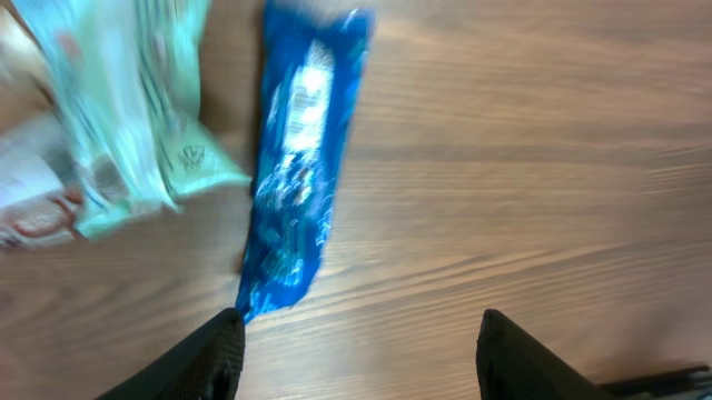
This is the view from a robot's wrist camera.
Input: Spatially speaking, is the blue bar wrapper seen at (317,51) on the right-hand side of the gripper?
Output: No
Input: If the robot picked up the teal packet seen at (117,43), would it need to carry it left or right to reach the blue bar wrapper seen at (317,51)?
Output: Right
